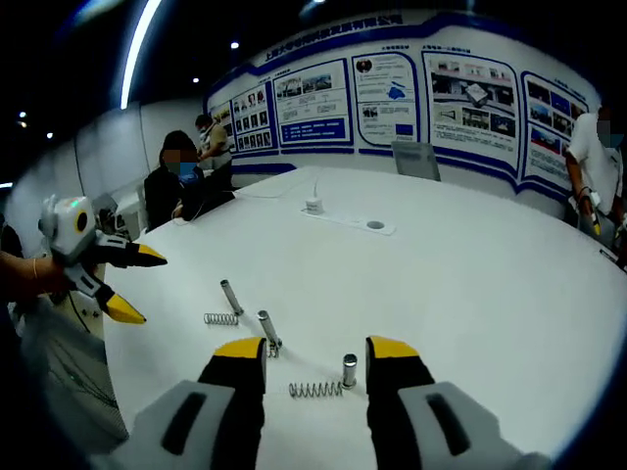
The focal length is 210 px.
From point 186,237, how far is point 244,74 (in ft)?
11.237

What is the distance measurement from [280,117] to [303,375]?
118.81 inches

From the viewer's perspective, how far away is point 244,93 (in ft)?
8.498

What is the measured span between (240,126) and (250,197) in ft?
10.249

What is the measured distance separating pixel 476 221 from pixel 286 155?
278.5cm

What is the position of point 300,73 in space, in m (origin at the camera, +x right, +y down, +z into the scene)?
(-0.213, -2.116, 1.947)

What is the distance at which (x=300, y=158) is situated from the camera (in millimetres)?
2684

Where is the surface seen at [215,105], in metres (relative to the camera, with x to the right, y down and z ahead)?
(-2.092, -2.804, 3.149)

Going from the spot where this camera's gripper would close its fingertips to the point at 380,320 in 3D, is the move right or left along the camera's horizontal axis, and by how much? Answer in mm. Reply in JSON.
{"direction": "right", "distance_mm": 76}

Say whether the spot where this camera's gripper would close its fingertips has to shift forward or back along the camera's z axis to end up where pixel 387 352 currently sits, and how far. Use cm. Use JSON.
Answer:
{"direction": "back", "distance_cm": 4.5}

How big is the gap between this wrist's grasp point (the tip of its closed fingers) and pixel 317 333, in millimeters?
119

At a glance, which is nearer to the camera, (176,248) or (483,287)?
(483,287)

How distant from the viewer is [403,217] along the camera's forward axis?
49.2 centimetres

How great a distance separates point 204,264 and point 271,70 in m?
3.052

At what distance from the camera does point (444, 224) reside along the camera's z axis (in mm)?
444

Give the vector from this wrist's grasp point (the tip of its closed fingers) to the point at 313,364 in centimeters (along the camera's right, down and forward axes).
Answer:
(-0.9, 7.2, 7.1)

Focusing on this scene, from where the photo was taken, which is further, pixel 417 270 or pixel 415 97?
pixel 415 97

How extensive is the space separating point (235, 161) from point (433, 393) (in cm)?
422.8

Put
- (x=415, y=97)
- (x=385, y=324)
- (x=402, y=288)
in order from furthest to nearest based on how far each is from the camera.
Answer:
(x=415, y=97) > (x=402, y=288) > (x=385, y=324)

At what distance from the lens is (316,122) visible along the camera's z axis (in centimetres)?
223.4

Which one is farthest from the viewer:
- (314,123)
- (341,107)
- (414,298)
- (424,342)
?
(314,123)

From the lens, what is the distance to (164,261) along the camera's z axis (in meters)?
0.230

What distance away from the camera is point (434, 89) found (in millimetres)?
1279

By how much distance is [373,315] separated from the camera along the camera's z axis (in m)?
0.249

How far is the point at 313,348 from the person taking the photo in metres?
0.216

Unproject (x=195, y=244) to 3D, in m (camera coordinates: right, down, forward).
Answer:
(-0.313, 0.006, 0.464)

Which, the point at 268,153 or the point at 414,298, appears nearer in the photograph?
the point at 414,298
